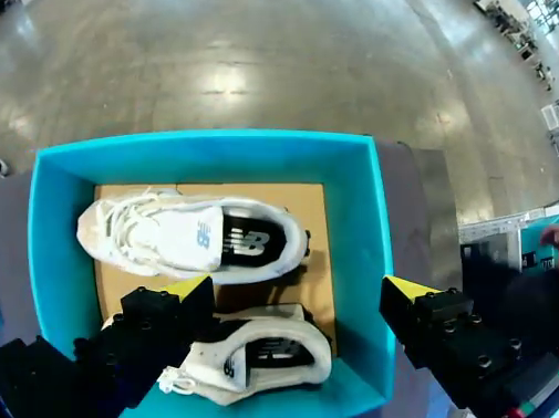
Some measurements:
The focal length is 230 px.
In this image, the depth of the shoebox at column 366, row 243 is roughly 22.7 cm.
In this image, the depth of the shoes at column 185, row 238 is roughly 20.8 cm.
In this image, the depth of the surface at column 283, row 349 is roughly 25.4 cm.
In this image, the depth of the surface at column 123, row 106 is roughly 106.6 cm.
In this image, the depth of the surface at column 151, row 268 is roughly 19.2 cm.
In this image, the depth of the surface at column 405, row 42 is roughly 161.8 cm.
